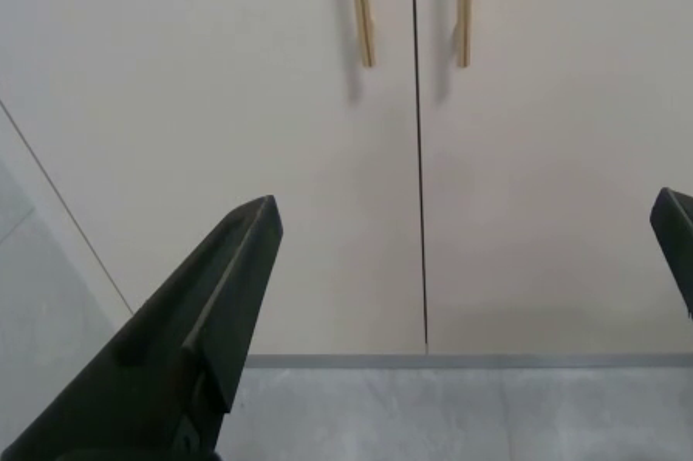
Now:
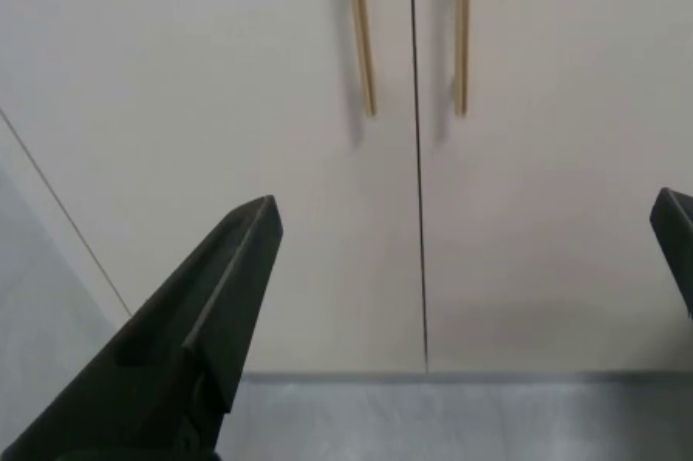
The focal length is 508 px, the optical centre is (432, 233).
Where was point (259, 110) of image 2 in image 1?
[249, 66]
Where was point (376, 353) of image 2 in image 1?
[374, 334]
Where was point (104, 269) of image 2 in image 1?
[91, 242]
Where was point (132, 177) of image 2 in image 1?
[118, 140]
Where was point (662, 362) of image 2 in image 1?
[671, 347]
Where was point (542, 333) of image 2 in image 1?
[546, 314]
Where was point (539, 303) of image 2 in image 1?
[543, 282]
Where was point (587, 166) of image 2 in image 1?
[595, 130]
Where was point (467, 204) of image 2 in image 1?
[469, 172]
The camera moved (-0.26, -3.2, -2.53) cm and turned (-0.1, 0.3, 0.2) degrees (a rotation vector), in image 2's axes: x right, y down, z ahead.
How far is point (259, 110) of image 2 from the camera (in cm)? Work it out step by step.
In image 1: (249, 66)
Lens distortion: small
Corrected for the turn = (249, 66) rotated by (0.1, -0.3, -0.2) degrees = (245, 65)
Disparity in y = 65 - 110 = -45 px
Pixels from centre = 65 - 233 = -168 px
Depth = (focal length * move down - pixels from centre * move ahead) / disparity = (508 * (-3.2) - (-168) * (-2.53)) / (-45) = (-1625.6 - 425.04) / (-45) = -2050.64 / (-45) = 45.6 cm
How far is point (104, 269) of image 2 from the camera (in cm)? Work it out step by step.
In image 1: (91, 242)
Lens distortion: small
Corrected for the turn = (91, 242) rotated by (0.1, -0.3, -0.2) degrees = (87, 242)
Disparity in y = 242 - 269 = -27 px
Pixels from centre = 242 - 233 = 9 px
Depth = (focal length * move down - pixels from centre * move ahead) / disparity = (508 * (-3.2) - 9 * (-2.53)) / (-27) = (-1625.6 - (-22.77)) / (-27) = -1602.83 / (-27) = 59.4 cm
